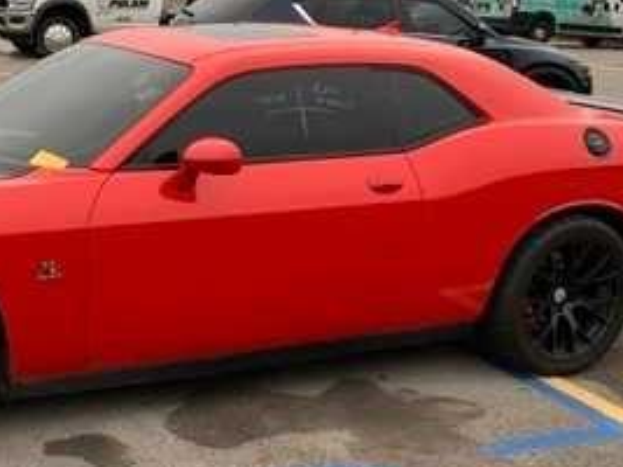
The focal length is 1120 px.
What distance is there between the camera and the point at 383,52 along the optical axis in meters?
4.66

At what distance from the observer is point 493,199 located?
4.65m

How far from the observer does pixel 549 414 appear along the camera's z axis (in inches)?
184

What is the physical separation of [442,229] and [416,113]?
488 millimetres

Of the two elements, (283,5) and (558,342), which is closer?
(558,342)

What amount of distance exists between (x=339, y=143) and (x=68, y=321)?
1297mm

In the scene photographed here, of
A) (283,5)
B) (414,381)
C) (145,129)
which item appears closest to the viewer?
(145,129)

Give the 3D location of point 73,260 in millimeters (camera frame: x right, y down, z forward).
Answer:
(-798, 91, 3716)

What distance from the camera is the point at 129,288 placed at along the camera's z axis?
3836 millimetres

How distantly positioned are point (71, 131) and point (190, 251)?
25.4 inches

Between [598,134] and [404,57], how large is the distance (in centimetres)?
96

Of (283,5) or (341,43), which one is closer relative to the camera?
(341,43)

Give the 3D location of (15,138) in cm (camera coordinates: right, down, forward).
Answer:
(-111, -36, 412)

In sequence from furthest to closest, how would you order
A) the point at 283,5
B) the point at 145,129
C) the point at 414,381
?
the point at 283,5, the point at 414,381, the point at 145,129

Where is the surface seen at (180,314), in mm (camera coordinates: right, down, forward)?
(-465, 287, 3987)

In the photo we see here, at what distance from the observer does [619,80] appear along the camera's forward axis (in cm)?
2122

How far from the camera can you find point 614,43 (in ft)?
111

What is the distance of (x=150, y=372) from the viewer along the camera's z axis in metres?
4.05

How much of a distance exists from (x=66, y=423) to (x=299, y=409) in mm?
919

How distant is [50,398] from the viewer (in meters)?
4.17

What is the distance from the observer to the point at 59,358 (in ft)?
12.5

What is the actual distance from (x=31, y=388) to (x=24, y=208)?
0.64 m

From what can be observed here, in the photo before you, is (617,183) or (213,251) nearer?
(213,251)
